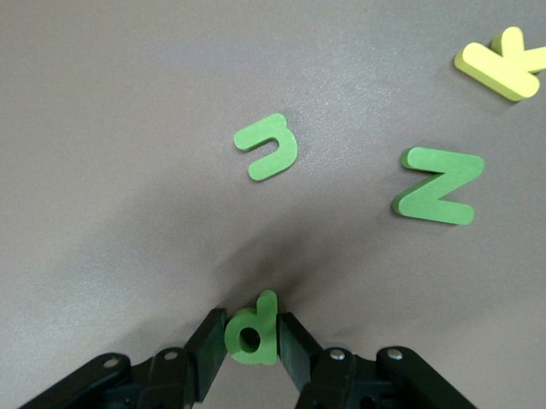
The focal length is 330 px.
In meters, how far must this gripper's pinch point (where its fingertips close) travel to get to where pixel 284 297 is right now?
0.026

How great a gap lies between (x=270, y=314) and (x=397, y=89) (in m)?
0.112

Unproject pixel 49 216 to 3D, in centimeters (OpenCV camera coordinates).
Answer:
(-10.6, 0.5, 15.5)

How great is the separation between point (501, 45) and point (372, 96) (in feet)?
0.172

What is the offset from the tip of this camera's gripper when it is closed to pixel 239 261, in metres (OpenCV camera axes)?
(-0.005, -0.034, -0.012)

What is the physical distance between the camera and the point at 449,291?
0.484 feet

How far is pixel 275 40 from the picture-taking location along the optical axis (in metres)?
0.142

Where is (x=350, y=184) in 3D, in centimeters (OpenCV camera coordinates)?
(3.3, -0.9, 14.6)

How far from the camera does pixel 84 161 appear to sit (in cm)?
15.2

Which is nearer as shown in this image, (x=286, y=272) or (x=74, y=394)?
(x=74, y=394)

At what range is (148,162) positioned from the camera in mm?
150

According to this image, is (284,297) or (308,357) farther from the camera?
(284,297)

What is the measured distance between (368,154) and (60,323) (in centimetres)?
16.7

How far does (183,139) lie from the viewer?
0.148 meters

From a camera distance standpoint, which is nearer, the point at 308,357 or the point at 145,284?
the point at 308,357

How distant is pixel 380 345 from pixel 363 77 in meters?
0.121

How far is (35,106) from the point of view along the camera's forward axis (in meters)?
0.151

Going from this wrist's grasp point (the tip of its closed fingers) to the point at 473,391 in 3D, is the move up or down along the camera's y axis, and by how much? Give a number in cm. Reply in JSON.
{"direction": "down", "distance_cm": 2.6}

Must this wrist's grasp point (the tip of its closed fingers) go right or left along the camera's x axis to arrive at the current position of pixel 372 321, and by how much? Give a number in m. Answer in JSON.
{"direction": "right", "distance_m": 0.056}

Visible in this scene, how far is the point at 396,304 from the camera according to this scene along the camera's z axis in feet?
0.490

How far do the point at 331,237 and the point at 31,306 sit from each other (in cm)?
14.9

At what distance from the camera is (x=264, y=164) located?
14.0 cm

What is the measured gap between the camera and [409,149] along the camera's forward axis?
0.453ft

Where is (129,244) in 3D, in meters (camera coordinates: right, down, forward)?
(-0.068, 0.018, 0.154)

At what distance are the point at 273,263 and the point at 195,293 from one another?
0.039 metres
